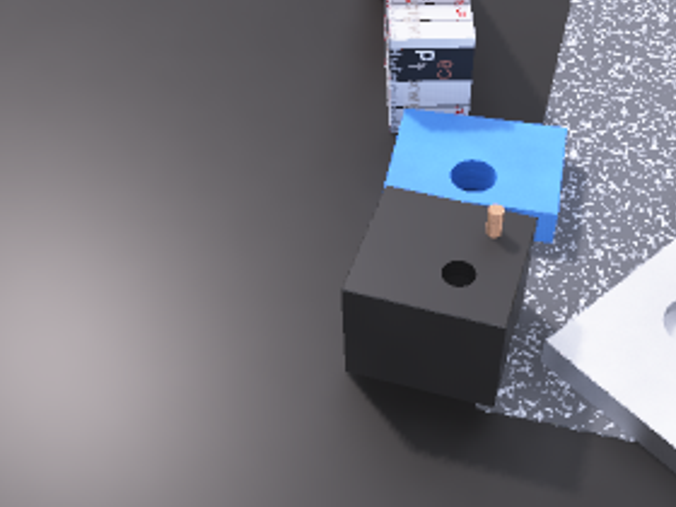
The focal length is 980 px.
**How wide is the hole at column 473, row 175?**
approximately 0.023 meters

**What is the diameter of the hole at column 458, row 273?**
approximately 0.014 meters

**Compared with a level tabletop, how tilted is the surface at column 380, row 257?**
approximately 0°

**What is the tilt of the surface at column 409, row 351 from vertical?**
approximately 0°

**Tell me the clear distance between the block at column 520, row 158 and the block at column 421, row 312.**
approximately 0.032 meters

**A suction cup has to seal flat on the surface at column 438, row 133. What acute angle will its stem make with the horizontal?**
approximately 90°

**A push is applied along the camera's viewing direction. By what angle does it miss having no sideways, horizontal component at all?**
approximately 42°

